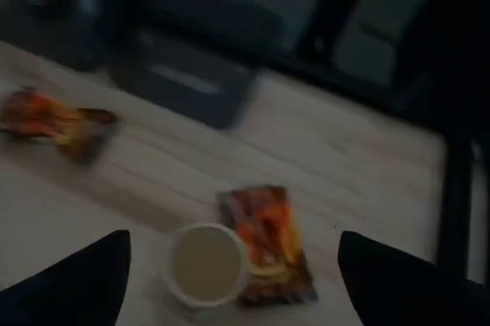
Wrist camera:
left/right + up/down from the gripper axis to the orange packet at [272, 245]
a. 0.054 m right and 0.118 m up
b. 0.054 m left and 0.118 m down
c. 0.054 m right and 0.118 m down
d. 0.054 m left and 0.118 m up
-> c
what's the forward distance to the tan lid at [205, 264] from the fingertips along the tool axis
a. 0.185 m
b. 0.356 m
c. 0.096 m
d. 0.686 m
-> c
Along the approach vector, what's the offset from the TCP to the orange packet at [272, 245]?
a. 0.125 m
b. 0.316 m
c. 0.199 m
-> c
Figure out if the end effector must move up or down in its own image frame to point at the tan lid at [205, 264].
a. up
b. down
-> b
